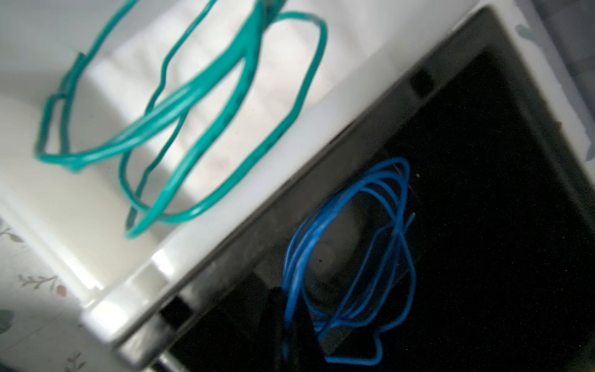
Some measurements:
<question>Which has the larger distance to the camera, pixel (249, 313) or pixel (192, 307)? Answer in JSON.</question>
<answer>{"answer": "pixel (249, 313)"}</answer>
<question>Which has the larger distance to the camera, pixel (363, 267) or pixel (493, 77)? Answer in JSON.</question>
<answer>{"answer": "pixel (363, 267)"}</answer>
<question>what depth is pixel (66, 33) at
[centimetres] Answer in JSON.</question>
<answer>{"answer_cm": 11.4}</answer>
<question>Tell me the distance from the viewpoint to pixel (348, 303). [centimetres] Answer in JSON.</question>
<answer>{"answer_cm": 13.9}</answer>
